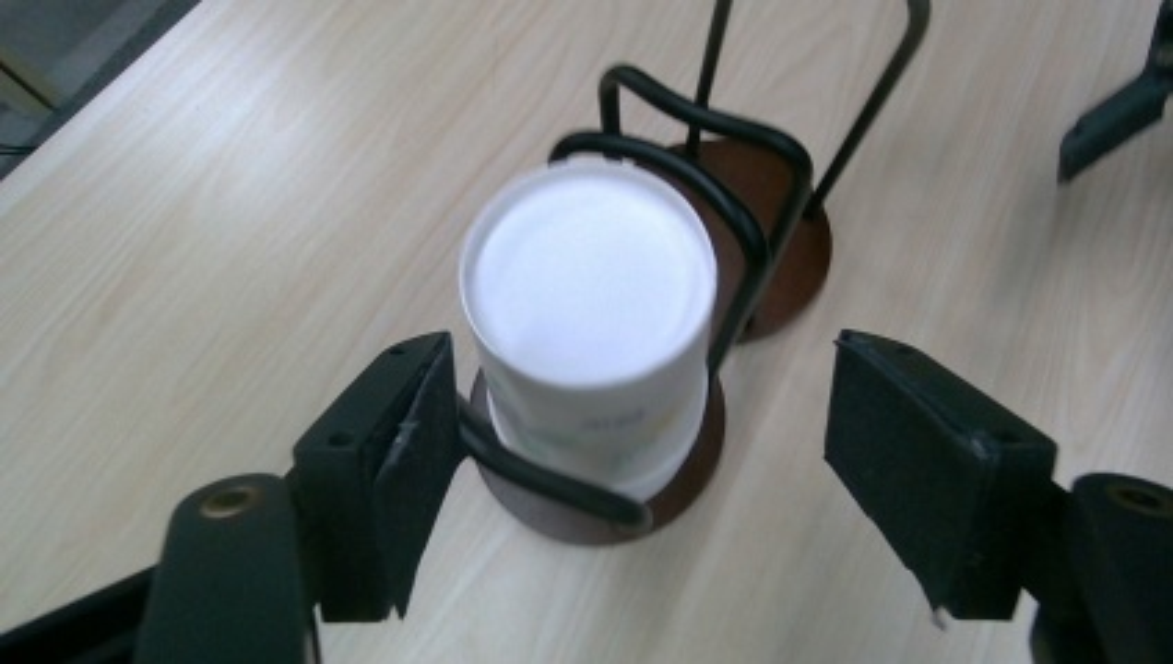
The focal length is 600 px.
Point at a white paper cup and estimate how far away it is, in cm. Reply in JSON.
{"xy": [587, 264], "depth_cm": 14.0}
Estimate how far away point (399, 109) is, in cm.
32.9
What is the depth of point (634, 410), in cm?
13.9
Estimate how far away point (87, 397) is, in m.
0.273
